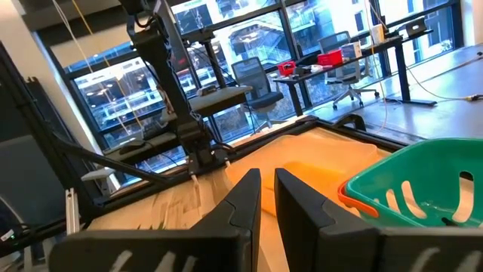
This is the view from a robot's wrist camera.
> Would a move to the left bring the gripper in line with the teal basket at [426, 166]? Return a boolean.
false
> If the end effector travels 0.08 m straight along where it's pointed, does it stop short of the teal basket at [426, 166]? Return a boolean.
true
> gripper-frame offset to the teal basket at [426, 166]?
0.226 m right, 0.094 m down and 0.188 m forward
